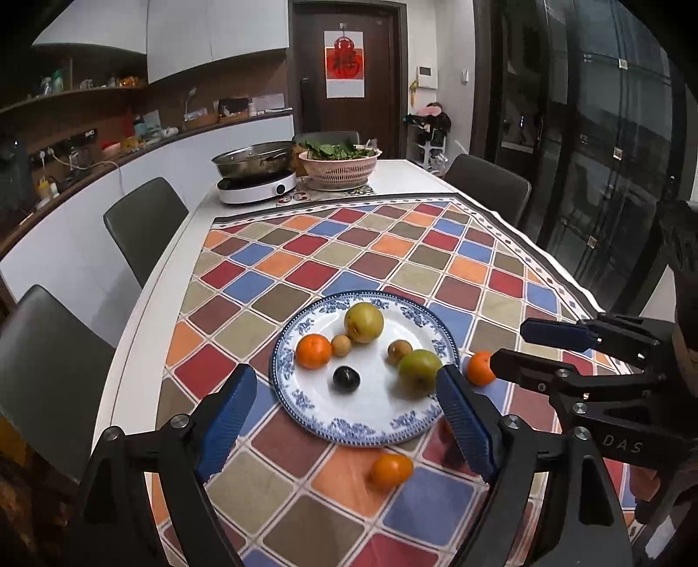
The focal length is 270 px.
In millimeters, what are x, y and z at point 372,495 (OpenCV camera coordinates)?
(24, 181, 194)

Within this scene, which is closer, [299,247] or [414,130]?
[299,247]

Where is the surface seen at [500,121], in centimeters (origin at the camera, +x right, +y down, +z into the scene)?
(111.5, -126.9, 139.4)

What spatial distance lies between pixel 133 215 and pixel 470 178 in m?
1.102

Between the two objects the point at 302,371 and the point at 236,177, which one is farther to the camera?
the point at 236,177

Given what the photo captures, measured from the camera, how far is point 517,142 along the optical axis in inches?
76.70

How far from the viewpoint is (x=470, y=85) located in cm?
133.4

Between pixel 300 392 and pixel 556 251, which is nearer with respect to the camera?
pixel 300 392

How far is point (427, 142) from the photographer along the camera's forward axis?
1837mm

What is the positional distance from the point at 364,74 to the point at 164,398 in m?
2.536

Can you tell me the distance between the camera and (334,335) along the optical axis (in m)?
0.338

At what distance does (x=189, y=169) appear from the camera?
152.2 cm

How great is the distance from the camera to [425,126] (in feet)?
5.641

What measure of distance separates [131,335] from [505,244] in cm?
76.1

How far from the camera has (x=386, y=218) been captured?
603 mm

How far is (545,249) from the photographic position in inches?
49.74

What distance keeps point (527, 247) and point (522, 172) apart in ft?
6.069
